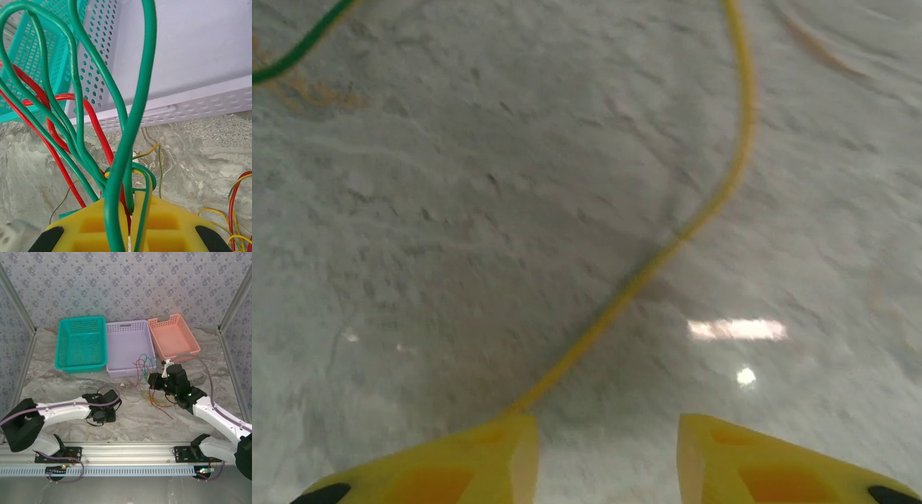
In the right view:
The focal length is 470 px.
<question>What distance separates the spot at column 372, row 314 from the camera in millimetres? Answer in a sentence.</question>
<answer>Seen from the camera, the spot at column 372, row 314 lies at a depth of 91 millimetres.</answer>
<question>What depth would a depth sensor at the camera report for the spot at column 589, row 182 in millimetres? Answer in a sentence.</question>
<answer>The range from the camera to the spot at column 589, row 182 is 90 millimetres.</answer>
<question>From where this photo was taken, how far away is the spot at column 846, row 308 in millimetres? Answer in a sentence.</question>
<answer>The spot at column 846, row 308 appears at a camera distance of 104 millimetres.</answer>
<question>Length of the straight line joining the spot at column 442, row 428 and the spot at column 372, row 314 in millimetres? Answer in a sentence.</question>
<answer>Taking depth into account, the spot at column 442, row 428 and the spot at column 372, row 314 are 29 millimetres apart.</answer>
